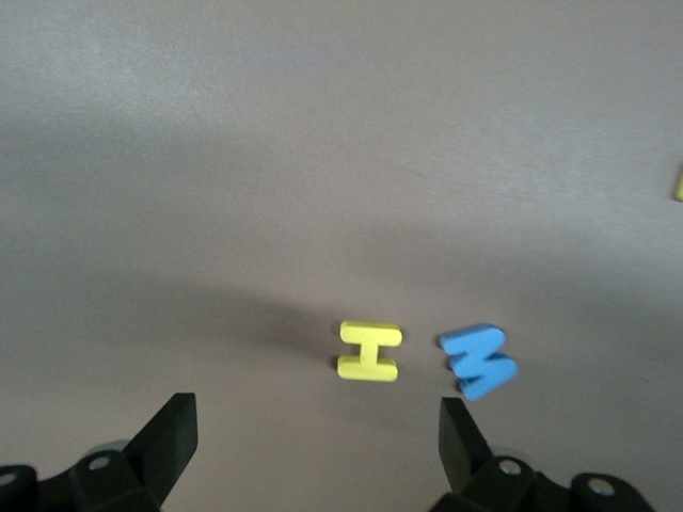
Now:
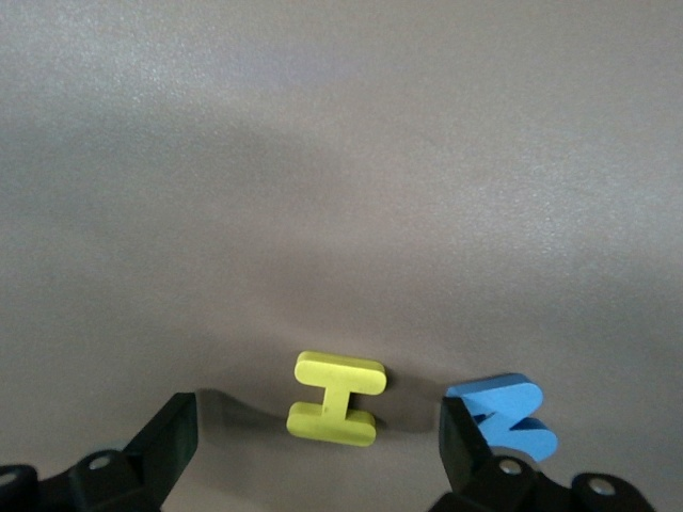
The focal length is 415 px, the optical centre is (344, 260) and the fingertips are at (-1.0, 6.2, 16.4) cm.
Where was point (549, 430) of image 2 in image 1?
[511, 359]
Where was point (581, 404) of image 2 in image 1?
[534, 341]
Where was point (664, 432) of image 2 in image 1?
[592, 355]
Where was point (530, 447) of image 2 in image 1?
[498, 371]
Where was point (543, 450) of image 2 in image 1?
[508, 372]
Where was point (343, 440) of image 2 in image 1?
[375, 378]
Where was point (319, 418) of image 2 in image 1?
[359, 365]
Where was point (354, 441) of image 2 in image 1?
[383, 378]
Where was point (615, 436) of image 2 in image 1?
[558, 361]
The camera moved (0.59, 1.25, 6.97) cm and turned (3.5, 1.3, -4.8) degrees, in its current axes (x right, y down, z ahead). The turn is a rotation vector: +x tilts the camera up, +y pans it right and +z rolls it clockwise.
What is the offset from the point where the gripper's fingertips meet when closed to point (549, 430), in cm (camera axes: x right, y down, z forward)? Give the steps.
Same point in image 1: (511, 359)
Lens distortion: small
Without the rotation = (511, 359) rotated by (-3.5, -1.3, 4.8) degrees = (493, 399)
Parallax in x = 493 - 549 = -56 px
Pixels from centre = 493 - 344 = 149 px
Depth = (focal length × move right - pixels from centre × move ahead) / parallax = (415 × 0.59 - 149 × 6.97) / (-56) = (244.85 - 1038.53) / (-56) = -793.68 / (-56) = 14.2 cm
Right of the camera = (x - centre x) × depth / focal length = (549 - 344) × 14.2 / 415 = 7.0 cm
Down from the camera = (y - centre y) × depth / focal length = (430 - 260) × 14.2 / 415 = 5.8 cm
From the fingertips = (right, down, depth) - fingertips = (7.0, 5.8, 14.2) - (-1.0, 6.2, 16.4) = (8.0, -0.4, -2.2) cm
Between the fingers? no
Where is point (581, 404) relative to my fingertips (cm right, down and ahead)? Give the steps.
Same point in image 1: (534, 341)
Lens distortion: small
Without the rotation = (534, 341) rotated by (-3.5, -1.3, 4.8) degrees = (517, 382)
Parallax in x = 517 - 581 = -64 px
Pixels from centre = 517 - 344 = 173 px
Depth = (focal length × move right - pixels from centre × move ahead) / parallax = (415 × 0.59 - 173 × 6.97) / (-64) = (244.85 - 1205.81) / (-64) = -960.96 / (-64) = 15.0 cm
Right of the camera = (x - centre x) × depth / focal length = (581 - 344) × 15.0 / 415 = 8.6 cm
Down from the camera = (y - centre y) × depth / focal length = (404 - 260) × 15.0 / 415 = 5.2 cm
From the fingertips = (right, down, depth) - fingertips = (8.6, 5.2, 15.0) - (-1.0, 6.2, 16.4) = (9.6, -1.0, -1.4) cm
Between the fingers? no
